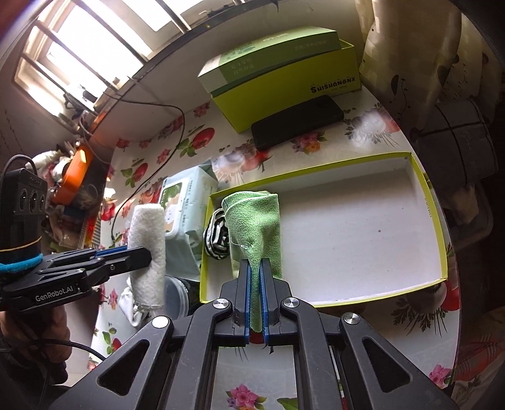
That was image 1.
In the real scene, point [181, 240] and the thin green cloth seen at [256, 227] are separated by 151 mm, point to point.
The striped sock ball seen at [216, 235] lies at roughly 245 mm from the camera.
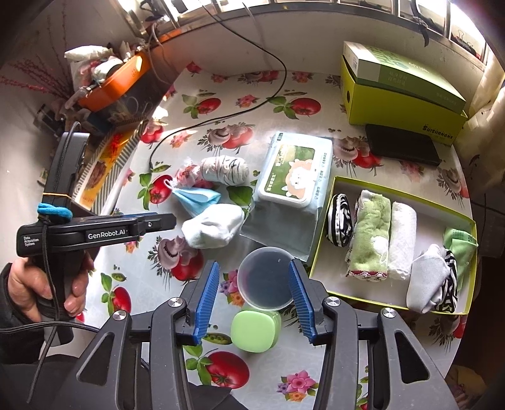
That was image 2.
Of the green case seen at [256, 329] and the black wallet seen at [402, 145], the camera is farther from the black wallet.
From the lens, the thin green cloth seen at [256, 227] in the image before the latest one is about 123 mm away.
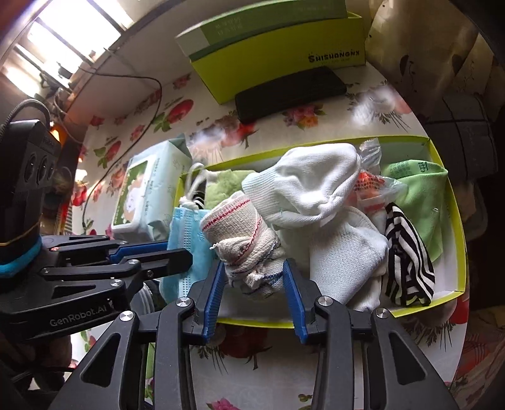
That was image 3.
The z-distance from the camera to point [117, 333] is 53 mm.
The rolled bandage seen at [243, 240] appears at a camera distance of 125 mm.
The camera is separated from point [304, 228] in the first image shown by 230 mm.
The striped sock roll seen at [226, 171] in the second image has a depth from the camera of 293 mm.
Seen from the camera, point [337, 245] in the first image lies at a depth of 204 mm.
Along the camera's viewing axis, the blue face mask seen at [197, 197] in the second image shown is 305 mm out.
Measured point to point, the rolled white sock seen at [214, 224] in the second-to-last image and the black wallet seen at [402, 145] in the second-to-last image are 362 mm apart.
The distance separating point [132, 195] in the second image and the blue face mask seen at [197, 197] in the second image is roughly 214 mm.
